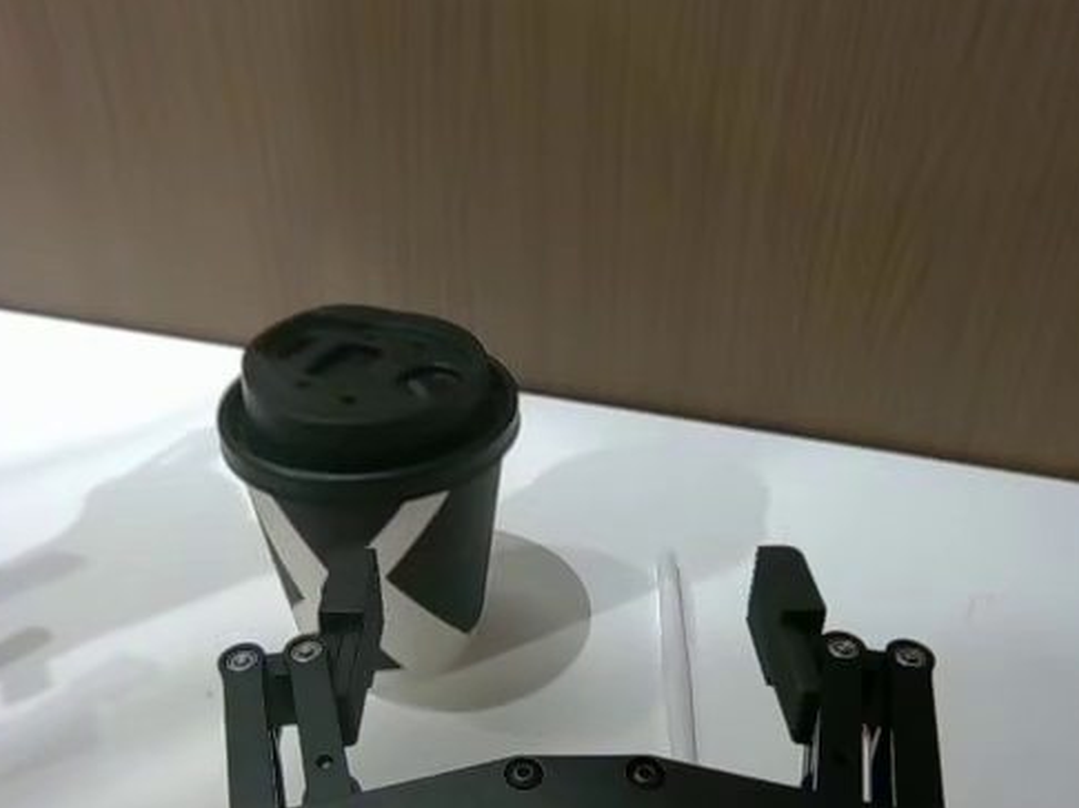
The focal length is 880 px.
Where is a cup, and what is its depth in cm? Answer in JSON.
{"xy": [369, 422], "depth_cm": 23.7}
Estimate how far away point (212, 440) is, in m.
0.432
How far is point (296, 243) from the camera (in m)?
0.451
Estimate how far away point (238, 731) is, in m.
0.142
